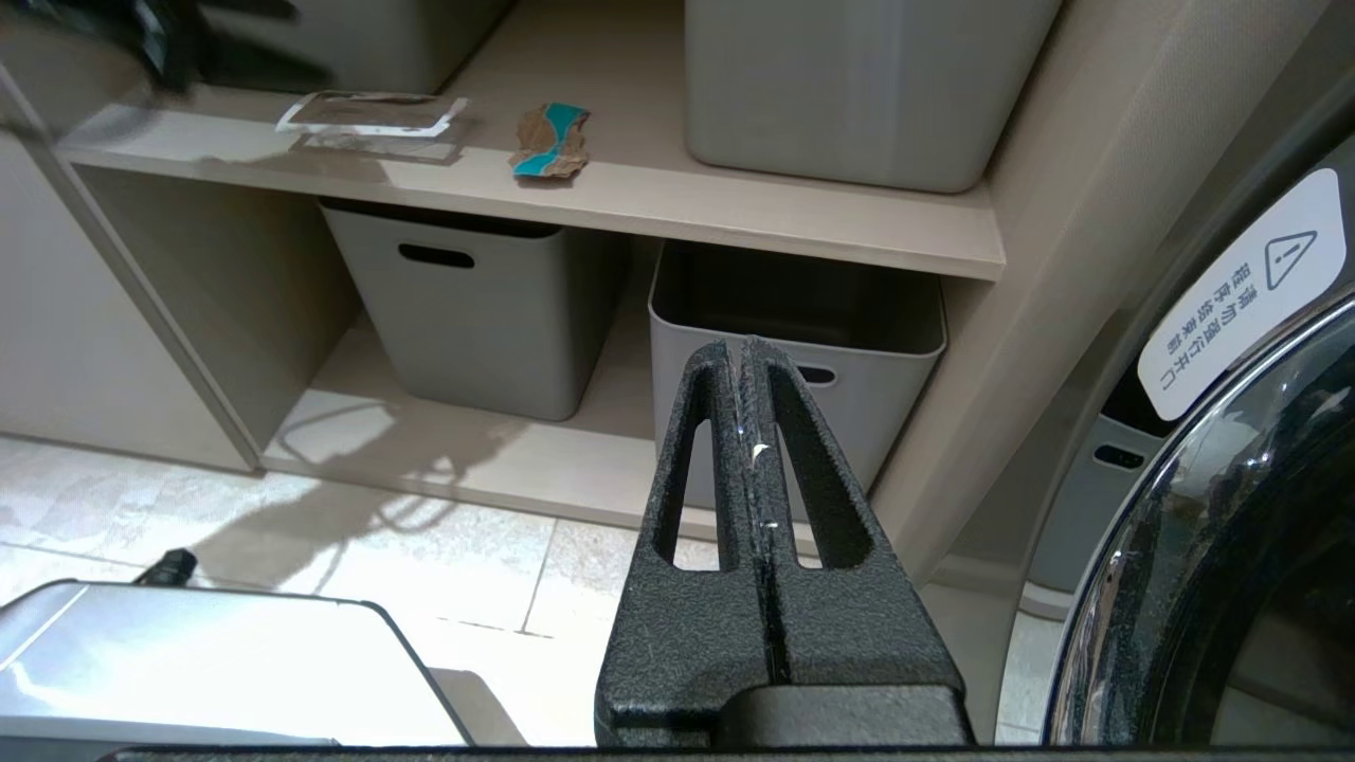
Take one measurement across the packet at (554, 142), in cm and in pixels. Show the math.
Real size ≈ 5.4 cm
Edges: (518, 141), (586, 143)
Apparent size = sqrt((586 - 518)^2 + (143 - 141)^2) = 68 px
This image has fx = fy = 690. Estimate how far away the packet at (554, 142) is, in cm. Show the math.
Depth = focal length * real size / apparent size = 690 * 5.4 / 68 = 54.8 cm
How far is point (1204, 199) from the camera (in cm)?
37.2
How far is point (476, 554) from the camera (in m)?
0.802
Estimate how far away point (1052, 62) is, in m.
0.441
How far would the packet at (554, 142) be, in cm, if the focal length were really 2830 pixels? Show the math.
Depth = focal length * real size / apparent size = 2830 * 5.4 / 68 = 224.7 cm
